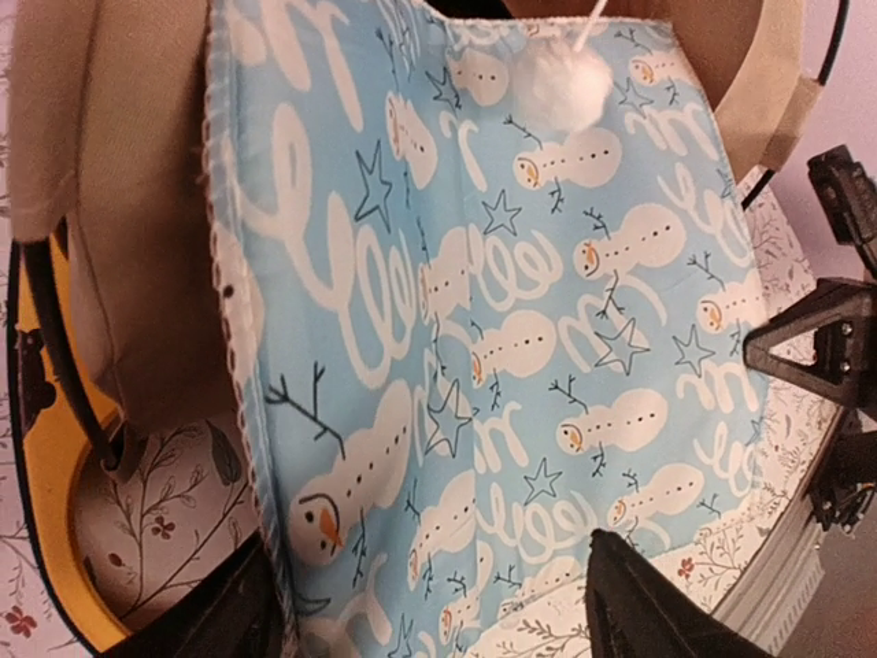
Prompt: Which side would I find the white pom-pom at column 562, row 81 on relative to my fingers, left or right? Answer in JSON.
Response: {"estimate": "right"}

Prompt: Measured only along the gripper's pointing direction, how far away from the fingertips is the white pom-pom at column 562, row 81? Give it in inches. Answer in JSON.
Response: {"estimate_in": 7.4}

